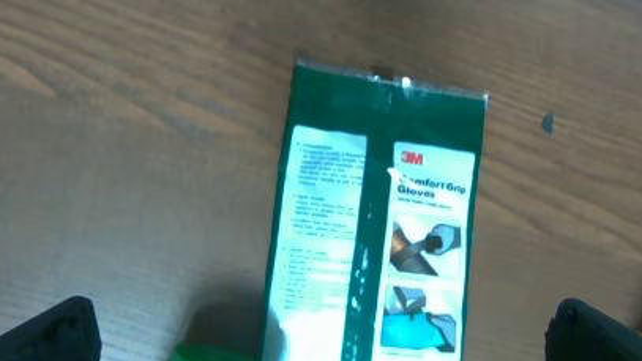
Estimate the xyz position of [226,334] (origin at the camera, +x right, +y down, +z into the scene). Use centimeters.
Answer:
(-5.9, 9.6, 32.8)

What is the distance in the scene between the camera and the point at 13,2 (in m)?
0.32

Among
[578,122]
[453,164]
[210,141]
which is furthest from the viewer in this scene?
[578,122]

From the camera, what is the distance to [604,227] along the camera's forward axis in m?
0.39

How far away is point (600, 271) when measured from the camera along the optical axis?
0.38m

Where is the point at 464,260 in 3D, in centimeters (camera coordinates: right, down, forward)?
(9.8, 5.4, 35.5)

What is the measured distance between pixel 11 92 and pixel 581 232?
15.82 inches

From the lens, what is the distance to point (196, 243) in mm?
329

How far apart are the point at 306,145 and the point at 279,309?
107 millimetres

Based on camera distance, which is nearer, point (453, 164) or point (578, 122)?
point (453, 164)

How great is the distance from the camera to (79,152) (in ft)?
1.05

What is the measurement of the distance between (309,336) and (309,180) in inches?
3.89

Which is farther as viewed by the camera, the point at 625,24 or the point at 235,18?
the point at 625,24

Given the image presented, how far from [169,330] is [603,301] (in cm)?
30.5

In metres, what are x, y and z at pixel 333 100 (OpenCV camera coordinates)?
(0.009, -0.056, 0.350)

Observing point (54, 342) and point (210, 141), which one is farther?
point (210, 141)

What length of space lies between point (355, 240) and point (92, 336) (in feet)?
0.82

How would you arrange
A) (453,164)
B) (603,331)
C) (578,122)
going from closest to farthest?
(603,331) → (453,164) → (578,122)

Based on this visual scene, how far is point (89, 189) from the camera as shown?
319 millimetres

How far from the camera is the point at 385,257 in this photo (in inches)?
13.47

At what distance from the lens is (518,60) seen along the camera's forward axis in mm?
383

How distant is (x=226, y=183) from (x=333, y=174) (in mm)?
71

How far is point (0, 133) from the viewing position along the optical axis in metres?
0.31
